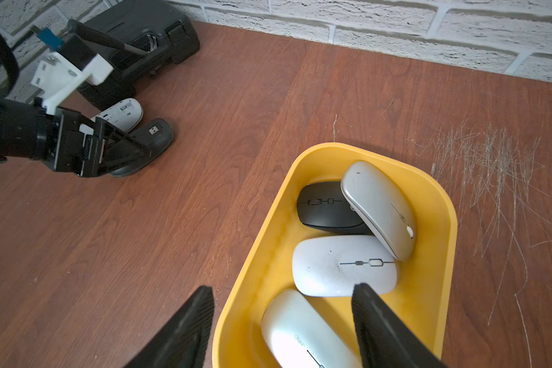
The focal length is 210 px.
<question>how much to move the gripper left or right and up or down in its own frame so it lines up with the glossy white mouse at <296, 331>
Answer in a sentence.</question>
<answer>The sideways and vertical offset from the gripper's axis to the glossy white mouse at <296, 331> is 0.4 in to the right and 5.0 in down.</answer>
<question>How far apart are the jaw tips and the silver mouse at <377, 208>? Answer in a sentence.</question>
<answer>The gap between the jaw tips and the silver mouse at <377, 208> is about 5.9 in.</answer>
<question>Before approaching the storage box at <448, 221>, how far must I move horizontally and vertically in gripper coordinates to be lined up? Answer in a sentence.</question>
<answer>The alignment correction needed for the storage box at <448, 221> in the gripper's own frame is 5.9 in to the right and 1.2 in down.</answer>
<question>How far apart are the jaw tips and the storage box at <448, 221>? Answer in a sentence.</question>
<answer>The gap between the jaw tips and the storage box at <448, 221> is about 7.1 in.</answer>
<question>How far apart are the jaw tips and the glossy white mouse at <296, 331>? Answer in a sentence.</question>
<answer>The gap between the jaw tips and the glossy white mouse at <296, 331> is about 5.5 in.</answer>
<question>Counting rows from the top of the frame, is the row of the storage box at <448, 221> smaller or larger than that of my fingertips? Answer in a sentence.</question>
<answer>The row number is smaller for the storage box at <448, 221>.</answer>
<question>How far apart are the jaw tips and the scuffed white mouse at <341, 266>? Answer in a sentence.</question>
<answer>The gap between the jaw tips and the scuffed white mouse at <341, 266> is about 5.7 in.</answer>
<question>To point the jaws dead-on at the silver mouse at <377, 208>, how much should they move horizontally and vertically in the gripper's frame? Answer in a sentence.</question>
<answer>To line the gripper up with the silver mouse at <377, 208> in its own frame, it should move 3.6 in to the right and 1.2 in down.</answer>
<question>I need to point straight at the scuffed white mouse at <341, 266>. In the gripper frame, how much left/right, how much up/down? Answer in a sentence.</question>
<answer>The sideways and vertical offset from the gripper's axis to the scuffed white mouse at <341, 266> is 2.3 in to the right and 3.5 in down.</answer>
